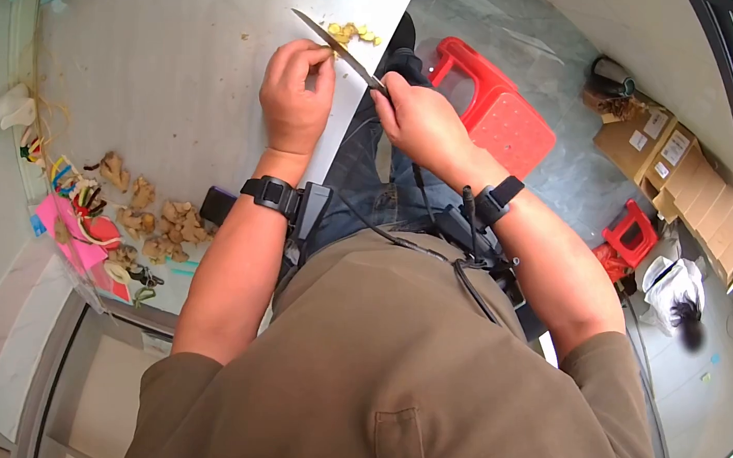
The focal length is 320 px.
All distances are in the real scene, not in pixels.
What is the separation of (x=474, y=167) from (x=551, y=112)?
132.4 cm

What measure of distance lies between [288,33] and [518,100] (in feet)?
2.26

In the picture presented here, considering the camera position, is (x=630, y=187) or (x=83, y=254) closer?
(x=83, y=254)

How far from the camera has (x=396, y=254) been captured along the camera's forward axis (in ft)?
0.99

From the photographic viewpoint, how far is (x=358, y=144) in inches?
26.34

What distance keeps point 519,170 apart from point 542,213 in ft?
2.34

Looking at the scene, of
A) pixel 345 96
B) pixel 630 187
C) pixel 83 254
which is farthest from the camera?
pixel 630 187

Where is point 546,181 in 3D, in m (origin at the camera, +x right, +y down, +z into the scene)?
(0.996, -0.259, 1.546)

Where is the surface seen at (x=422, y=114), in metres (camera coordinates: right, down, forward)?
(0.063, -0.126, 0.333)

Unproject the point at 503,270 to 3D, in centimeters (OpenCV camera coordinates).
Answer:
(18.4, 5.6, 39.7)

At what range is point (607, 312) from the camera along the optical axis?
24.7cm

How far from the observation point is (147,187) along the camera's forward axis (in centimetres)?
45.0

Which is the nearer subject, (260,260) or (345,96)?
(260,260)

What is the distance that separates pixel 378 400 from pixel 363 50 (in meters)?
0.38

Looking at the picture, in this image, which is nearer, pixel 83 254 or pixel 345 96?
pixel 345 96

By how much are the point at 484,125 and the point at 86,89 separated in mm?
934

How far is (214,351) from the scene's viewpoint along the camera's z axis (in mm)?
276

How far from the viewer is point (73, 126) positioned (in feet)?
1.19

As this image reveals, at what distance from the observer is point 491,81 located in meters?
0.81

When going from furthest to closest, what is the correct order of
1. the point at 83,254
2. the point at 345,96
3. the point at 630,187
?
the point at 630,187 → the point at 83,254 → the point at 345,96

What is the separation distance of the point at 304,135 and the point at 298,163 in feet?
0.12

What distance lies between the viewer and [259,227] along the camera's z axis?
344 mm

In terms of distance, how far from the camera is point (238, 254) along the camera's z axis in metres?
0.32
